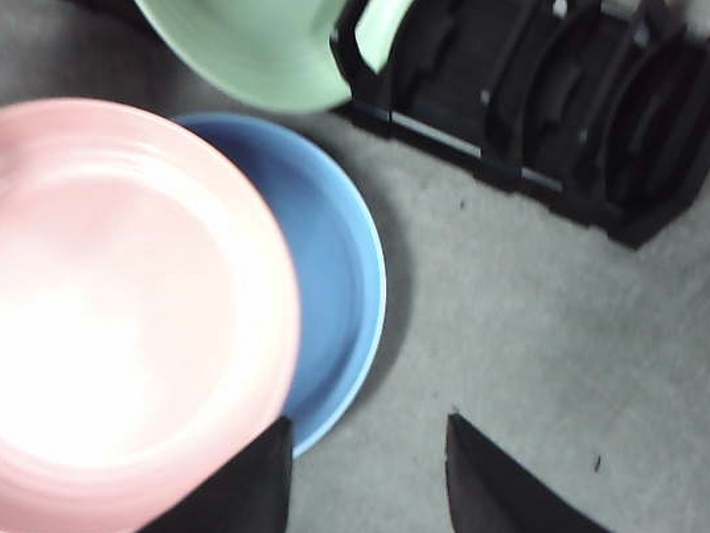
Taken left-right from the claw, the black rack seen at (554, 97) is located 10.3 centimetres to the right.
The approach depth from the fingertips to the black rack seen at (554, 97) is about 24.0 centimetres.
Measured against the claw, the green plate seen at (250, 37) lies left.
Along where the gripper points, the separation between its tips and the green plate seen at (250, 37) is 22.2 centimetres.
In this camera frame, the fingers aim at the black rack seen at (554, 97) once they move up.
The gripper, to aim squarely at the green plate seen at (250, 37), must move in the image up.
